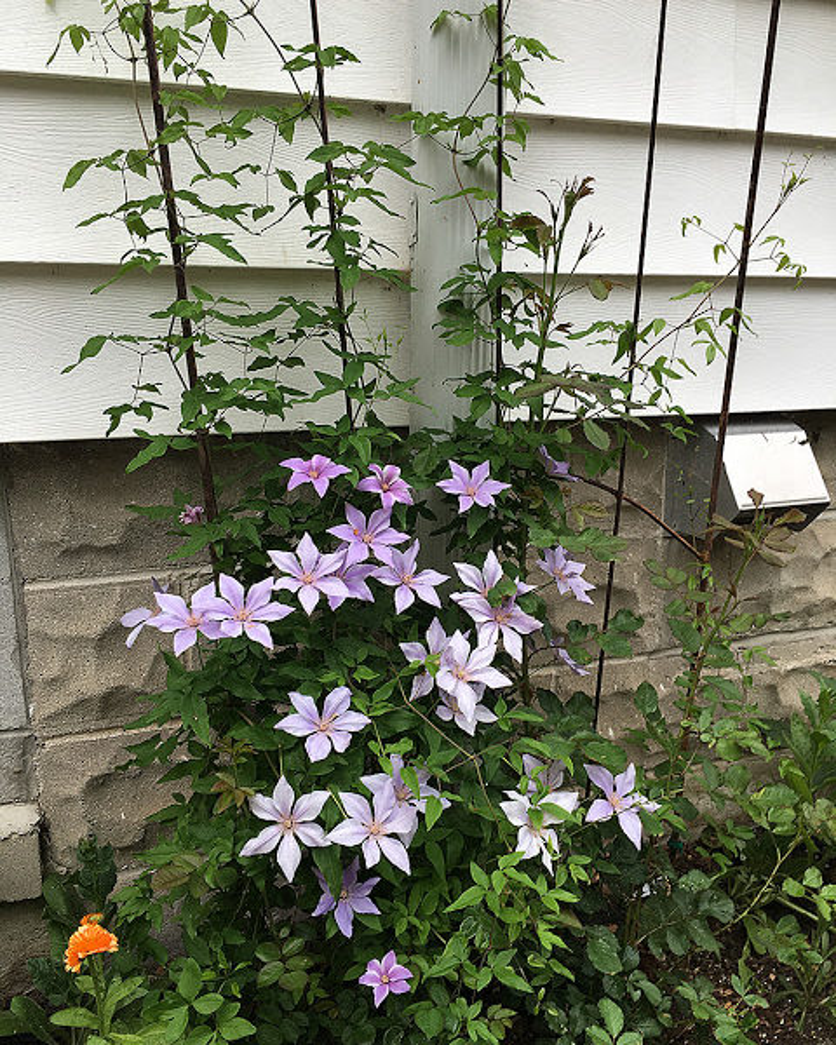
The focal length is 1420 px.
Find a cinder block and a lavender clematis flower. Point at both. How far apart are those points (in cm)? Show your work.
Cinder block: at (89, 657), depth ≈ 201.5 cm
Lavender clematis flower: at (286, 826), depth ≈ 163.6 cm
Offset in the image plane ≈ 35.2 cm
Depth offset = 201.5 - 163.6 = 37.9 cm
Distance = √(offset in the image plane² + depth offset²) = √(35.2² + 37.9²) = 51.7 cm
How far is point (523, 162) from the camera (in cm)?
203.8
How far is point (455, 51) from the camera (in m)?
1.917
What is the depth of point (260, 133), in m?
1.912
